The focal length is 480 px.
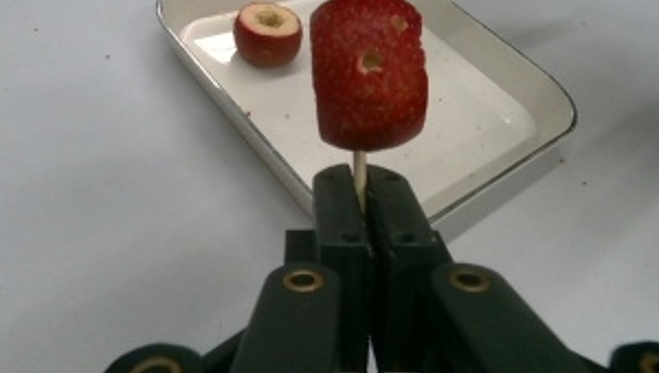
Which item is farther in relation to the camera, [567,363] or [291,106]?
[291,106]

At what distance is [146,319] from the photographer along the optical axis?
12.9 cm

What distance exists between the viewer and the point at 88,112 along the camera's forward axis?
169mm

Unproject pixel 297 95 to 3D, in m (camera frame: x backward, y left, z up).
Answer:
(-0.200, 0.014, 0.038)

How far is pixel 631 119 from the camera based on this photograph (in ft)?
0.863

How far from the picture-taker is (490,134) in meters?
0.217

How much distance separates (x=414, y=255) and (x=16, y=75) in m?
0.169

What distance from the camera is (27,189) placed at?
14.3 cm

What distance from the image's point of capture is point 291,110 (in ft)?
0.633

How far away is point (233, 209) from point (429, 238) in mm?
95

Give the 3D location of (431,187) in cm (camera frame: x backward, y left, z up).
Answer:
(-18.7, -3.9, 0.0)

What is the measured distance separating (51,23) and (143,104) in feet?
0.202

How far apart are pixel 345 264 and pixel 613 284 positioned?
149 mm

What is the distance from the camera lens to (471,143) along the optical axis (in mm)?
209

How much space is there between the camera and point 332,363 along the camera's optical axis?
0.181ft

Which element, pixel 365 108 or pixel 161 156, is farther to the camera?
pixel 161 156

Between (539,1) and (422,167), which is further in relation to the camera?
(539,1)
